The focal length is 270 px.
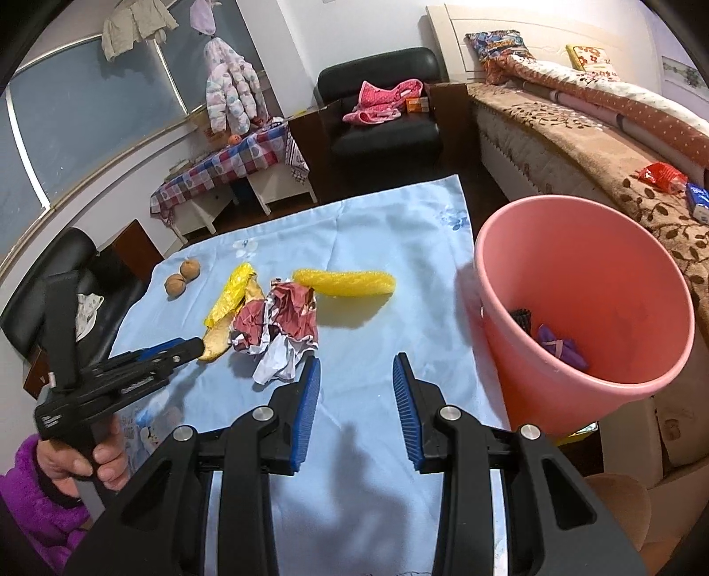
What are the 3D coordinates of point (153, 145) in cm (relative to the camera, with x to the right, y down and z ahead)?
(-163.5, -119.2, 151.0)

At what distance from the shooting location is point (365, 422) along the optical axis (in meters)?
0.171

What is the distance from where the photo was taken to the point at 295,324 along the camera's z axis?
8.38 inches

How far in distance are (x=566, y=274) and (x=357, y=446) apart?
0.301 m

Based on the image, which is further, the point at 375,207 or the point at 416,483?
the point at 375,207

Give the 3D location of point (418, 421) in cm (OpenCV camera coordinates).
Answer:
(2.0, 4.0, 7.6)

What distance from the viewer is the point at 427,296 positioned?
9.02 inches

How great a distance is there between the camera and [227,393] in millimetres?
219

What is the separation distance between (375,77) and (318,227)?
1581 mm

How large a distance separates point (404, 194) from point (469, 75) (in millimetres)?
1681

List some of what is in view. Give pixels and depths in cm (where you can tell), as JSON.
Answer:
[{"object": "yellow foam net", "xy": [346, 283]}, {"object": "pink bin", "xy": [590, 274], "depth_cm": 23.6}, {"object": "bed", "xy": [576, 145]}, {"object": "paper", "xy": [284, 327], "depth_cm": 21.3}, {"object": "purple sleeve", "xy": [40, 501]}, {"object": "peel", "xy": [215, 344], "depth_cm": 25.4}]

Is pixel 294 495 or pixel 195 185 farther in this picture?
pixel 195 185

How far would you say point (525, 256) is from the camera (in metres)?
0.259

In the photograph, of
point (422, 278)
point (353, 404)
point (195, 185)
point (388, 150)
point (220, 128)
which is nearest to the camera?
point (353, 404)

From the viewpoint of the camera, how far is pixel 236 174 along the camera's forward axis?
56.64 inches

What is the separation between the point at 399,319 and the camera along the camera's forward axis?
225 mm

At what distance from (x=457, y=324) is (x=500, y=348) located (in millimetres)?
39

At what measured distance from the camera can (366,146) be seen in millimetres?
1213
